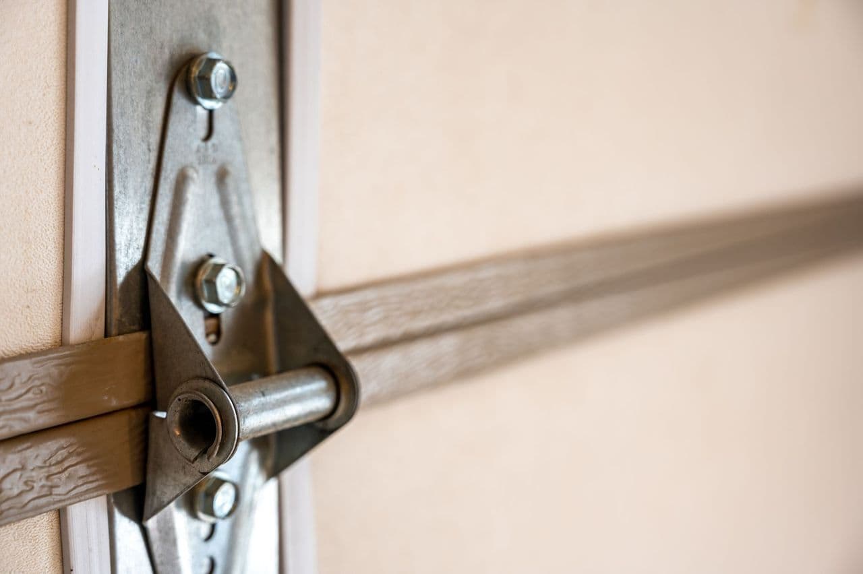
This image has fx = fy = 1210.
depth of the hex bolt at (219, 284): 302 mm
distance camera to the galvanized steel hinge: 313 mm
depth at the hex bolt head at (210, 80): 296 mm
point (366, 13) camera distance: 350 mm
viewer distance to point (479, 9): 386 mm
camera-to-point (337, 270) distance: 354 mm
the hex bolt at (219, 284) distance from the hex bolt head at (210, 80): 51 mm
point (474, 229) depth from viewpoint: 399 mm
